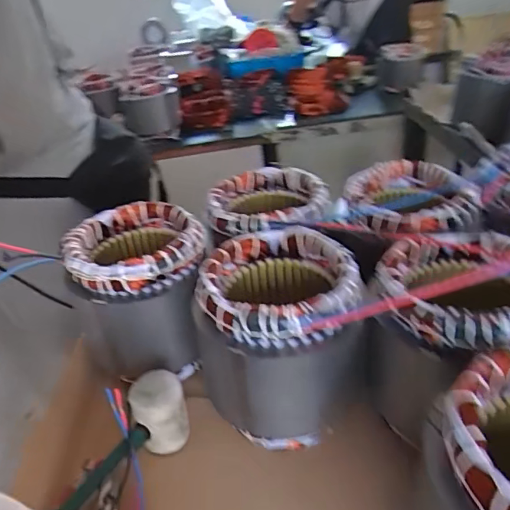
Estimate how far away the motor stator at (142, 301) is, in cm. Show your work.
Opposite edges: (133, 202), (133, 379)
Physical size ≈ 19.6 cm
Size in the image = 379 − 202 = 177 px
Focal length ≈ 470 px
Distance from the camera = focal length × physical size ÷ size in the image = 470 × 19.6 ÷ 177 = 52.0 cm
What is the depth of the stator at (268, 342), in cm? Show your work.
Opposite edges: (286, 227), (285, 448)
Physical size ≈ 21.2 cm
Size in the image = √((286 − 285)² + (448 − 227)²) = 221 px
Distance from the camera = focal length × physical size ÷ size in the image = 470 × 21.2 ÷ 221 = 45.1 cm
